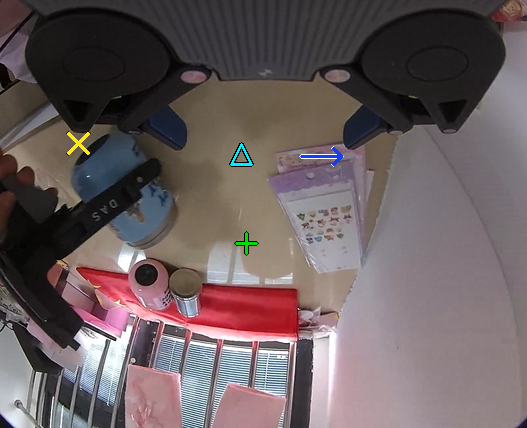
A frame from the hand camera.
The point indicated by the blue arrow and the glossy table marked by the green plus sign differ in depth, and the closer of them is the point indicated by the blue arrow.
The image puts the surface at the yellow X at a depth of 24.1 cm.
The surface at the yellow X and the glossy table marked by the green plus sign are 27.8 cm apart.
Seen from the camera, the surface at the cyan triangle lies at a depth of 24.4 cm.
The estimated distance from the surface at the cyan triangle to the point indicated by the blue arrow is 9.9 cm.
